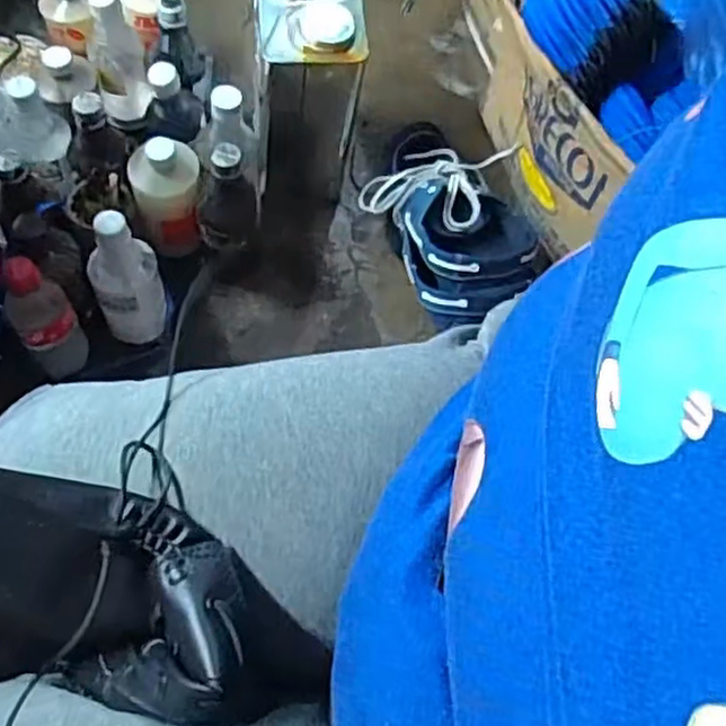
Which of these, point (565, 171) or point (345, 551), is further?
point (565, 171)

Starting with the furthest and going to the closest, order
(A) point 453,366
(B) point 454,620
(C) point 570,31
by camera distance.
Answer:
(C) point 570,31 → (A) point 453,366 → (B) point 454,620

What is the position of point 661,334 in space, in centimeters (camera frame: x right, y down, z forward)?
(6.3, -0.6, 17.1)

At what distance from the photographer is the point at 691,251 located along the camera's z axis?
17.1 centimetres

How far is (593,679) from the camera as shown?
0.18 metres

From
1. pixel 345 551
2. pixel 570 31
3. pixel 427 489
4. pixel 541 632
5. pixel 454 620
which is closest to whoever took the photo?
pixel 541 632

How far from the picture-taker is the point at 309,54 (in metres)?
0.73

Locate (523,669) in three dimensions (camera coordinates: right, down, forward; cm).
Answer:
(4.0, 7.8, 20.1)

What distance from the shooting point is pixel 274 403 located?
350mm

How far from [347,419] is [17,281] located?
436mm

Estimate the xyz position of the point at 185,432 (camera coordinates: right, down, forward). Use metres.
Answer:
(-0.081, 0.031, 0.338)

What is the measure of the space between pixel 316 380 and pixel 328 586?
94mm

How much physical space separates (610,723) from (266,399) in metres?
0.21

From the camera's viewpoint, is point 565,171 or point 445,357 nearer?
point 445,357

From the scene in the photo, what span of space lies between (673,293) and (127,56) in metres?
0.85

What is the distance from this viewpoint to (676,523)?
0.16m

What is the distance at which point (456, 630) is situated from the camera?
228 mm

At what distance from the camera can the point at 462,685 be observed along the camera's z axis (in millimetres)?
221

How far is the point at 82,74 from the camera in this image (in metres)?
0.81

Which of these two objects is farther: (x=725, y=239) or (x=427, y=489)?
(x=427, y=489)

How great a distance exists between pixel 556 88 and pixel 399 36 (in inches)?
14.34

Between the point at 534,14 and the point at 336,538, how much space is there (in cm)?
64.9

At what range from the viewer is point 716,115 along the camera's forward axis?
18.0 cm
